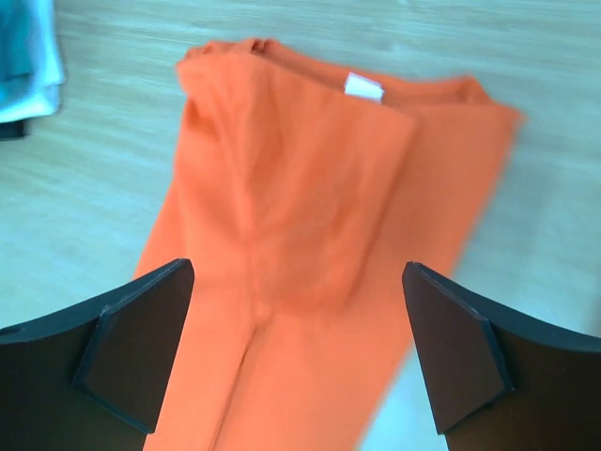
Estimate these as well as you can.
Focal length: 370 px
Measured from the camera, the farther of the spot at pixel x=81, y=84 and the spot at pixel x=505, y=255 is the spot at pixel x=81, y=84.
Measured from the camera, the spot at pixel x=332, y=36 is 25 centimeters away.
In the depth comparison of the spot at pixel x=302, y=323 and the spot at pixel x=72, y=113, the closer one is the spot at pixel x=302, y=323.
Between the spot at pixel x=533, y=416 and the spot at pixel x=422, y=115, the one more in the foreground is the spot at pixel x=533, y=416.
